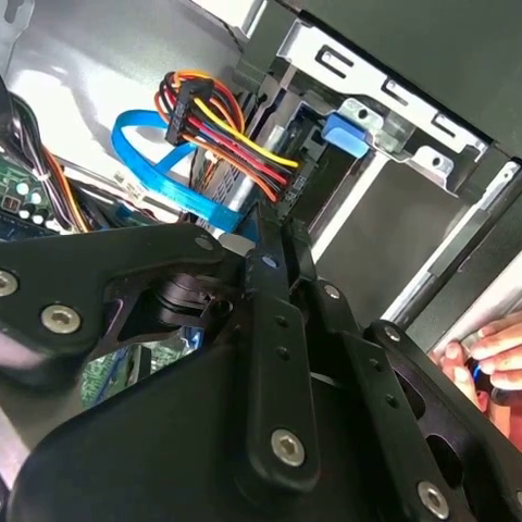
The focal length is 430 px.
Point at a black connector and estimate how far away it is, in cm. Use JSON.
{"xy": [199, 89], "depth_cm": 15.3}
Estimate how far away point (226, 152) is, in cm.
15.8
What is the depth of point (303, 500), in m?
0.066
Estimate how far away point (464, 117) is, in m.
0.140
